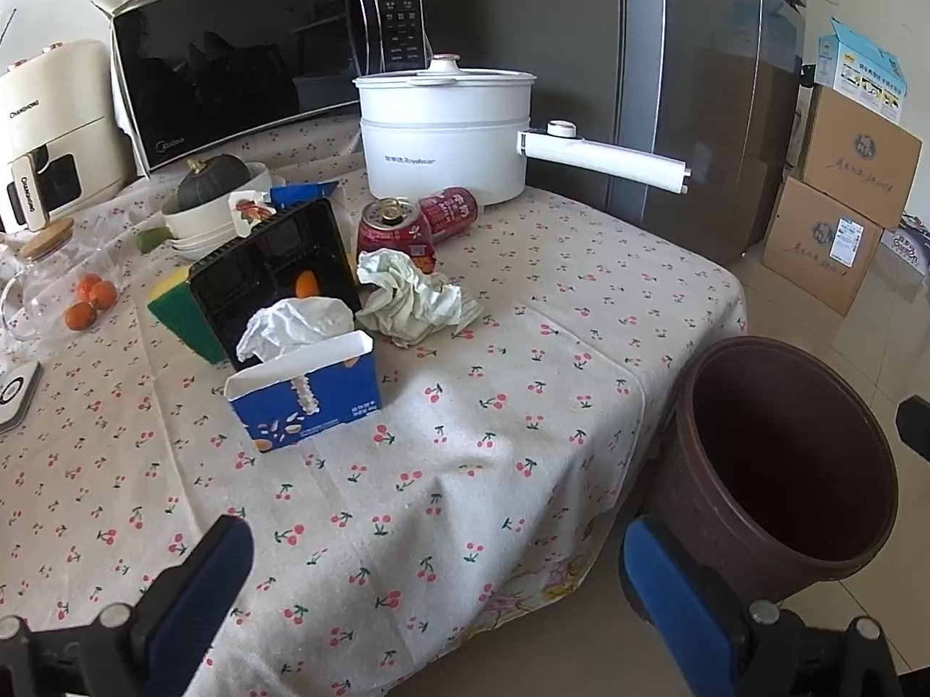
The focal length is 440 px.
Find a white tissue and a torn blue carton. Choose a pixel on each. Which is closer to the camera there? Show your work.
White tissue: pixel (410, 304), depth ≈ 31.5 cm
Torn blue carton: pixel (322, 386), depth ≈ 26.3 cm
Compare the depths: 26.3 < 31.5
Answer: torn blue carton
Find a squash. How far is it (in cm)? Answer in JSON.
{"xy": [214, 178], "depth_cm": 44.0}
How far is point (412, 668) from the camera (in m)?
0.244
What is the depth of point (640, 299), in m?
0.368
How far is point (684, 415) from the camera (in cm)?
31.0
